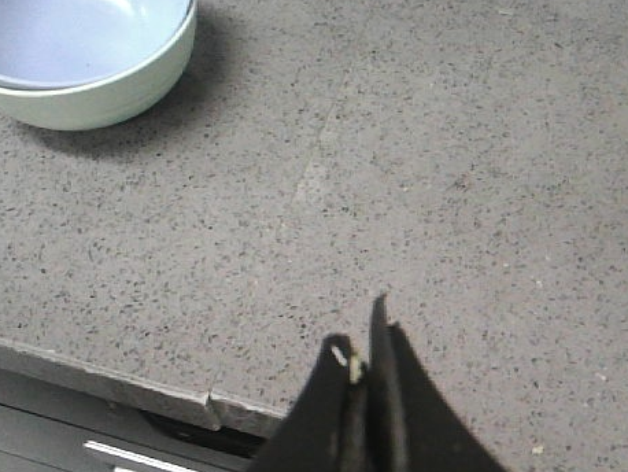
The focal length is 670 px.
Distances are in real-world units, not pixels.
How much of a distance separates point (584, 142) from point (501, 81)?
0.064 metres

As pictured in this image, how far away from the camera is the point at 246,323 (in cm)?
32.2

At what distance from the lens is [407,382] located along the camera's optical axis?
0.094m

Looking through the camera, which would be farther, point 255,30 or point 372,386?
point 255,30

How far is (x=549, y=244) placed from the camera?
0.332 metres

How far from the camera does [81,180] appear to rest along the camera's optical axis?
0.376 metres

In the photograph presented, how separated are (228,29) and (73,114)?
13.6 cm

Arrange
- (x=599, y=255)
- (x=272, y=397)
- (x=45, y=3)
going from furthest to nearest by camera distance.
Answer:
(x=45, y=3) → (x=599, y=255) → (x=272, y=397)

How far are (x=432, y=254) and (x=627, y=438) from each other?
0.118 metres

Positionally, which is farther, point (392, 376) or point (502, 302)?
point (502, 302)

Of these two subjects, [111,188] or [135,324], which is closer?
[135,324]

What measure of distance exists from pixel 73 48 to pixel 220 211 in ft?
0.467

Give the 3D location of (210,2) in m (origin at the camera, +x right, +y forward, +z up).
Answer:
(-0.071, 0.460, 0.160)

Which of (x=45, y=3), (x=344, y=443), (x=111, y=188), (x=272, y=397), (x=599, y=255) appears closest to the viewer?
(x=344, y=443)

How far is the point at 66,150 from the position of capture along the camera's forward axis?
391 mm

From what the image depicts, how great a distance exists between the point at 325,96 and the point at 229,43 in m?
0.081

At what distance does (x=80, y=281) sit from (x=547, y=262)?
9.06 inches

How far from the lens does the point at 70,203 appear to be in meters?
0.369

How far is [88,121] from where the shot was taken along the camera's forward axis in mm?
357

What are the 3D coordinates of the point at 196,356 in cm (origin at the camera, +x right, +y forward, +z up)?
(-5.3, 31.5, -5.4)

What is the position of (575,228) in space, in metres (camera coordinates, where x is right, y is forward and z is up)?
(0.134, 0.336, 0.004)

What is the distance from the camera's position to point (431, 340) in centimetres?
30.9

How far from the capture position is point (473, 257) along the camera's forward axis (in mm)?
332
